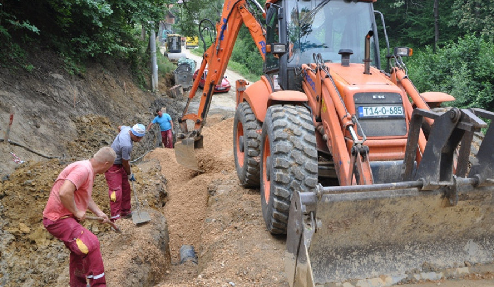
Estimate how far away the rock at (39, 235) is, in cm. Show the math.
Edges: (35, 229), (47, 245)
Actual size ≈ 27.6 cm
Apparent size = √((47 − 35)² + (245 − 229)²) = 20 px
Focal length ≈ 410 px
Distance = focal length × actual size / apparent size = 410 × 27.6 / 20 = 565.8 cm
